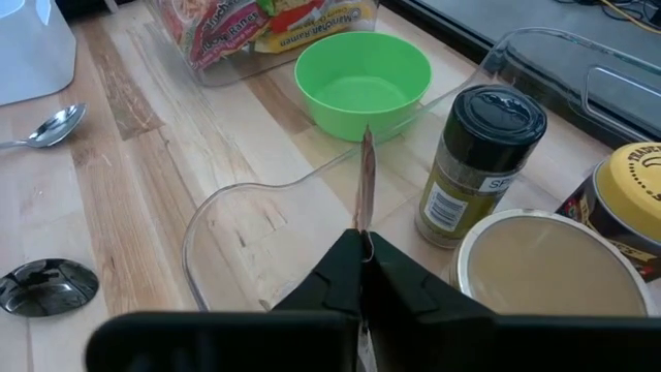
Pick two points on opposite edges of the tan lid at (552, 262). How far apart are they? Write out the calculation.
Actual size ≈ 5.5 cm
Edge pixels: (456, 261), (630, 263)
Apparent size = √((630 − 456)² + (263 − 261)²) = 174 px
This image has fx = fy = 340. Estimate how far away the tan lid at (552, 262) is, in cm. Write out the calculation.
Distance = focal length × actual size ÷ apparent size = 340 × 5.5 ÷ 174 = 10.7 cm
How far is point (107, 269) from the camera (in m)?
0.24
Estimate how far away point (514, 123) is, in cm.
15.8
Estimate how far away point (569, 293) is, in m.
0.10
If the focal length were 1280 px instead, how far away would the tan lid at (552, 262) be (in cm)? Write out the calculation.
Distance = focal length × actual size ÷ apparent size = 1280 × 5.5 ÷ 174 = 40.5 cm
